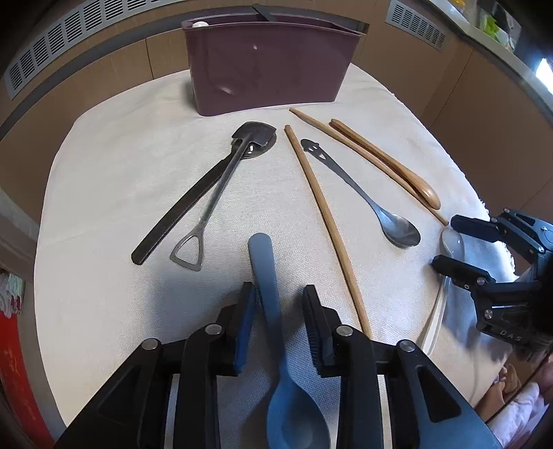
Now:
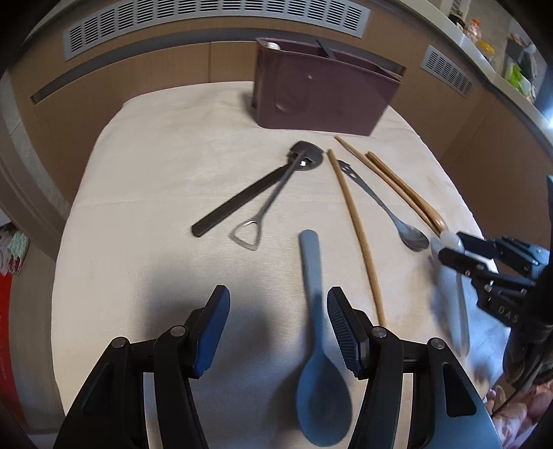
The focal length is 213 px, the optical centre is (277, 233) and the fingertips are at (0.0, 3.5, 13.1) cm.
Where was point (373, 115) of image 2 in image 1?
[335, 77]
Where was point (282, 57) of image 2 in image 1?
[206, 34]
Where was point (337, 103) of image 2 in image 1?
[289, 71]
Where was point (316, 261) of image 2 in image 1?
[269, 274]
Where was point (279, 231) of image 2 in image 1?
[225, 242]
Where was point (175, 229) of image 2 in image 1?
[119, 259]
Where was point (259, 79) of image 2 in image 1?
[190, 65]
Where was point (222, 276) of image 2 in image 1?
[168, 305]
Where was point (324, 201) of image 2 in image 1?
[280, 191]
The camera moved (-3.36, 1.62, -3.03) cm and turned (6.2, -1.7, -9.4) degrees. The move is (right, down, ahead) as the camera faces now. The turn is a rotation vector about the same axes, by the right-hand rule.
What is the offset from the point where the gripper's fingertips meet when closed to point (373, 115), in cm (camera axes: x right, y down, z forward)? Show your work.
Match in image 1: (335, 77)
Lens distortion: too large to triangulate
Depth by eye ≈ 24.1 cm
Right of the camera ≈ 13.4 cm
Down from the camera ≈ -16.5 cm
Offset = (right, down, depth) - fingertips = (13.4, -16.5, 24.1) - (0.0, 3.5, 13.1) = (13.4, -20.0, 11.0) cm
Between the fingers? no
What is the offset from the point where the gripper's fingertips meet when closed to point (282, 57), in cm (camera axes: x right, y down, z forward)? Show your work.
Match in image 1: (206, 34)
Lens distortion: too large to triangulate
Depth by eye ≈ 15.8 cm
Right of the camera ≈ 0.5 cm
Down from the camera ≈ -17.5 cm
Offset = (right, down, depth) - fingertips = (0.5, -17.5, 15.8) - (0.0, 3.5, 13.1) = (0.5, -21.0, 2.7) cm
Between the fingers? no
